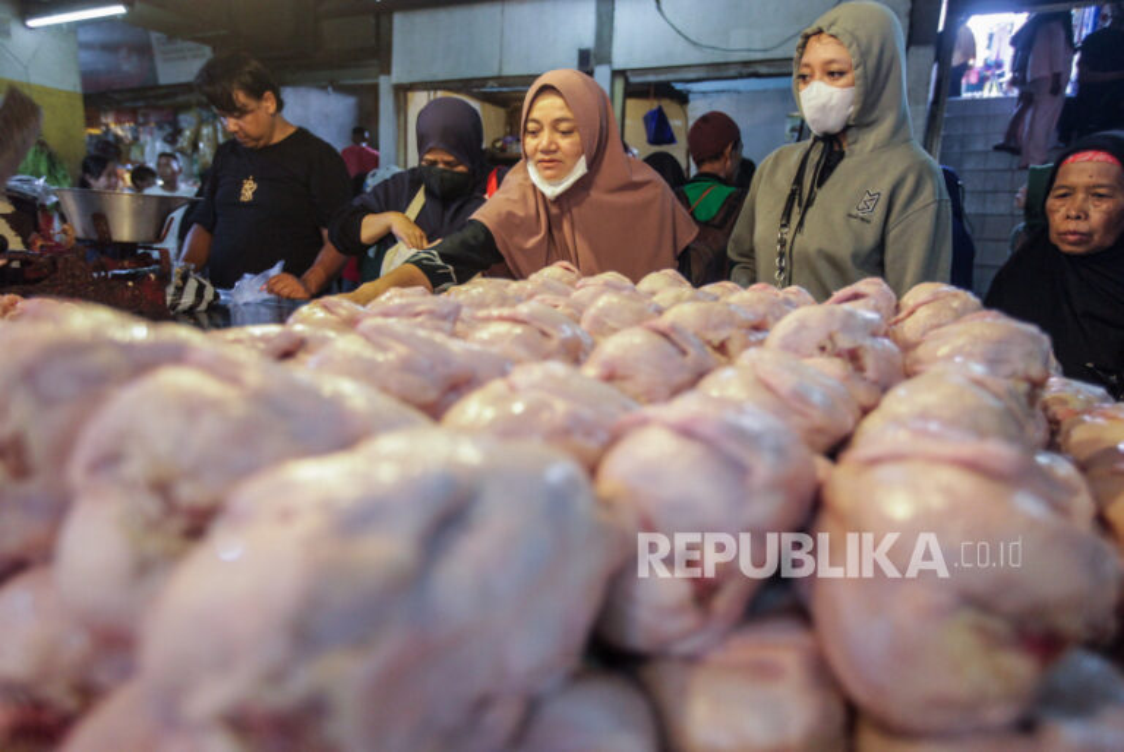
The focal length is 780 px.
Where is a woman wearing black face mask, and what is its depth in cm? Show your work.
Position in the image: (419, 192)
Edges: (360, 277), (479, 114)
Apparent size = sqrt((479 - 360)^2 + (277 - 114)^2) = 202 px
Actual size: about 61.3 cm
Distance = focal length * actual size / apparent size = 780 * 61.3 / 202 = 236.7 cm
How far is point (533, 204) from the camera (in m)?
1.86
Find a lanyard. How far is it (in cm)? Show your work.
Position in the image: (792, 205)
Edges: (777, 286), (818, 138)
Apparent size = sqrt((818 - 777)^2 + (286 - 138)^2) = 154 px
Actual size: about 38.9 cm
Distance = focal length * actual size / apparent size = 780 * 38.9 / 154 = 197.0 cm
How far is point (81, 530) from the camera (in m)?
0.62
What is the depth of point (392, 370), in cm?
81.5
